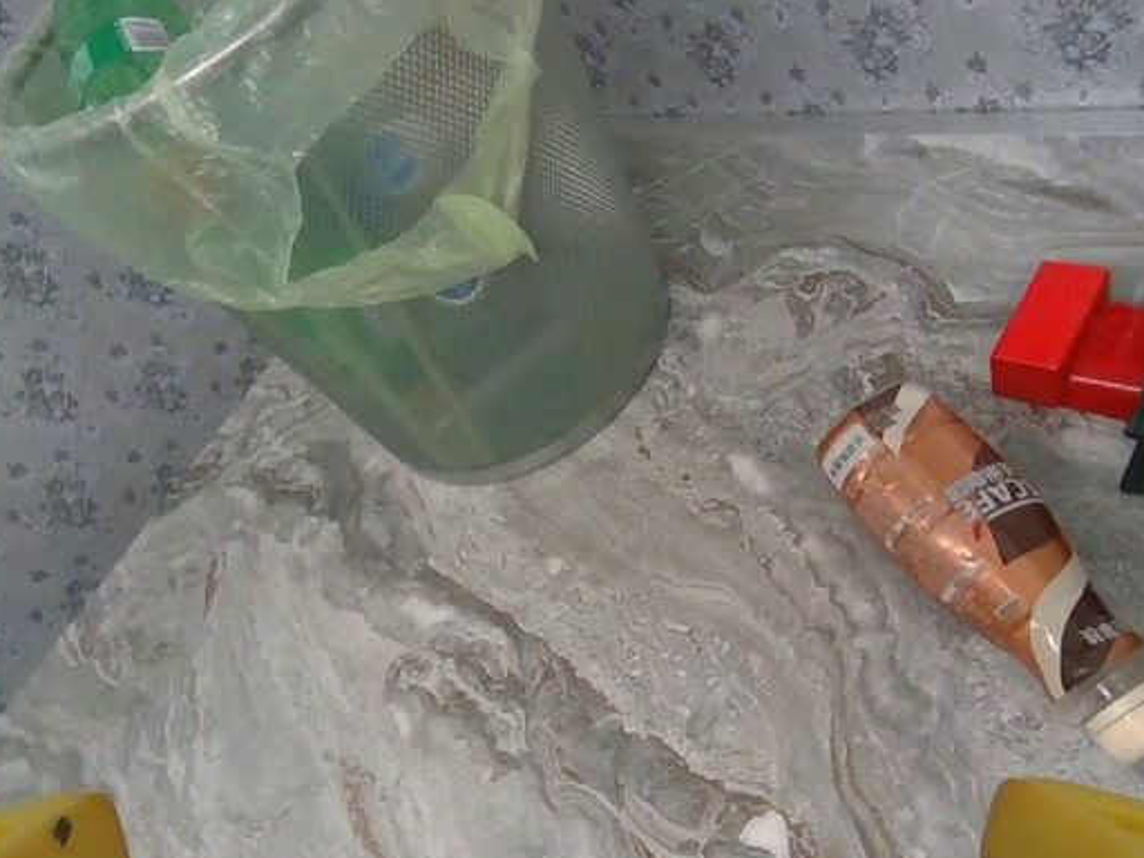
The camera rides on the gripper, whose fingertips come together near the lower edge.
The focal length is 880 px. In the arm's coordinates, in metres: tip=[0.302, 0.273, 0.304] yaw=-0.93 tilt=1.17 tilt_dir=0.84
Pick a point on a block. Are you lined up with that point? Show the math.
Block: at (1075, 338)
Where the gripper would land if lowered straight down: below the picture
Gap right in the picture ≈ 0.142 m
Gap up in the picture ≈ 0.257 m
Picture right, in the arm's axes = (cos(yaw), sin(yaw)) = (cos(-0.93), sin(-0.93)) = (0.598, -0.802)
Picture up, in the arm's axes = (-sin(yaw), cos(yaw)) = (0.802, 0.598)
Move = gap right · picture right + gap up · picture up = 0.142 · (0.598, -0.802) + 0.257 · (0.802, 0.598) = (0.291, 0.040) m
Target = tip + move = (0.302, 0.273) + (0.291, 0.040) = (0.593, 0.313) m
Distance to move = √(0.291² + 0.040²) = 0.294 m
Lined up (within 0.02 m)? 0.294 ≥ 0.02, so no
